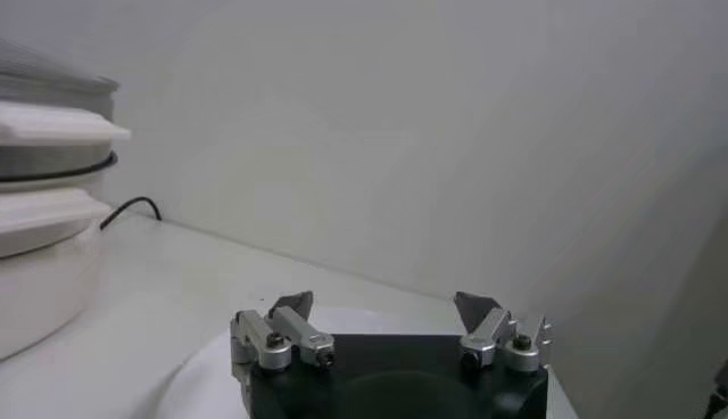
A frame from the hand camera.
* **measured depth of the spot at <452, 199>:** 55.4 centimeters
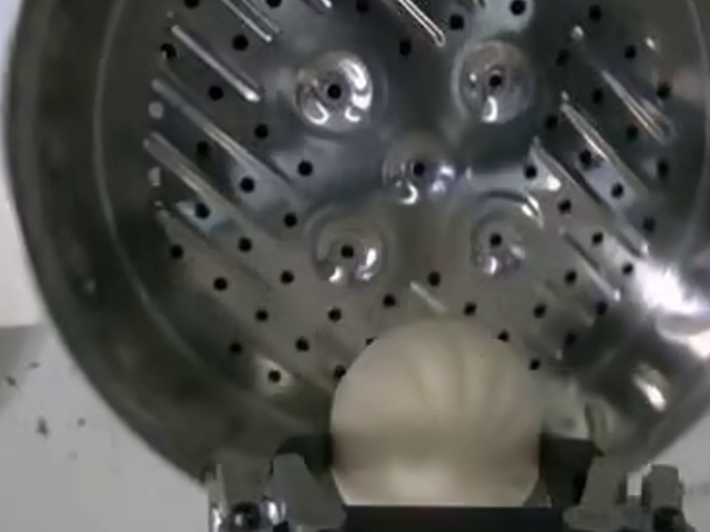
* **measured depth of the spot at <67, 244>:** 25.3 centimeters
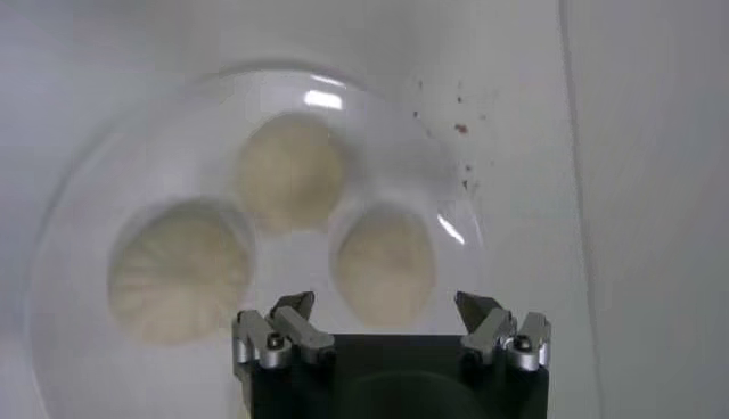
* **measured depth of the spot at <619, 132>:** 37.2 centimeters
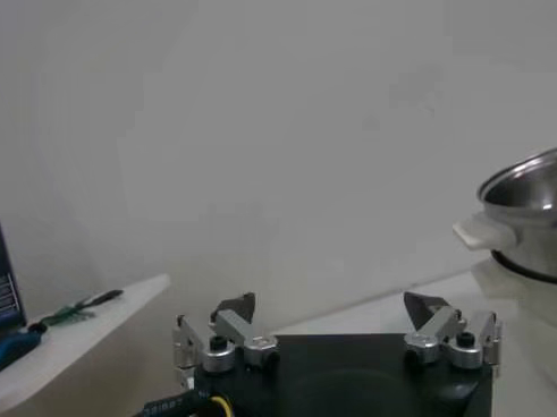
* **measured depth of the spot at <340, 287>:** 77.2 centimeters
